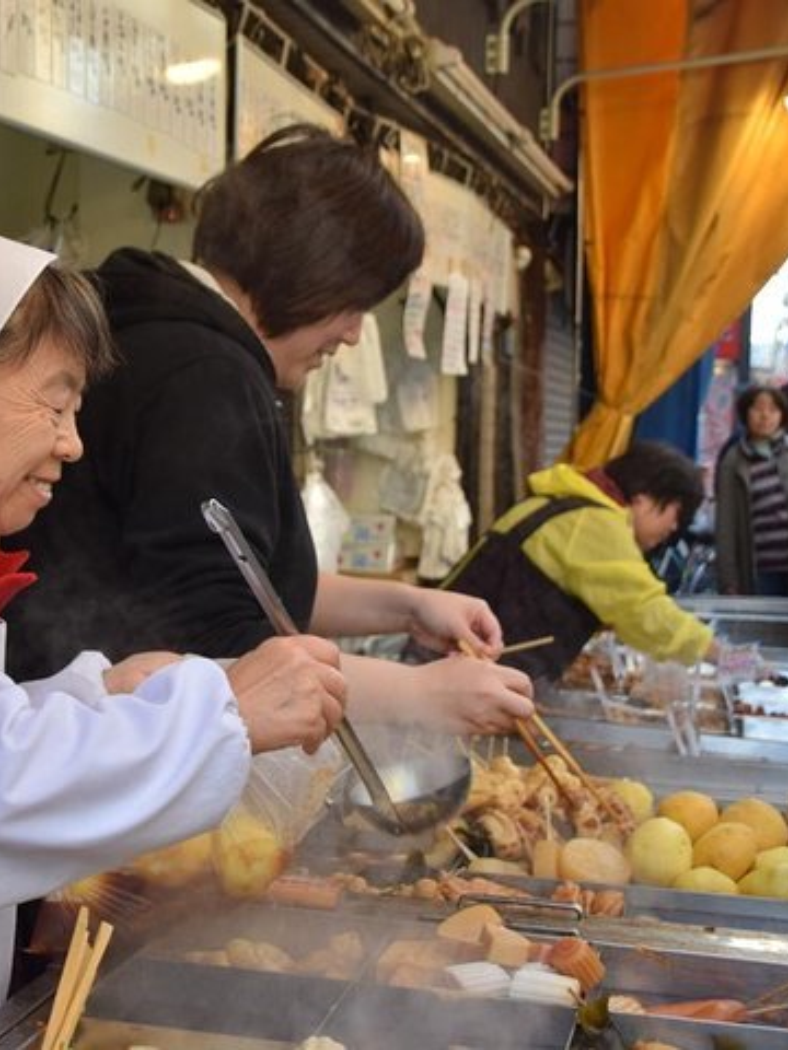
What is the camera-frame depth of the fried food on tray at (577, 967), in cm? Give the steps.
Edges: (550, 944), (602, 981)
Actual size across the line of sight ≈ 10.1 cm
Apparent size = sqrt((602 - 550)^2 + (981 - 944)^2) = 64 px
Focal length ≈ 1270 px
Distance from the camera = focal length * actual size / apparent size = 1270 * 10.1 / 64 = 200.4 cm
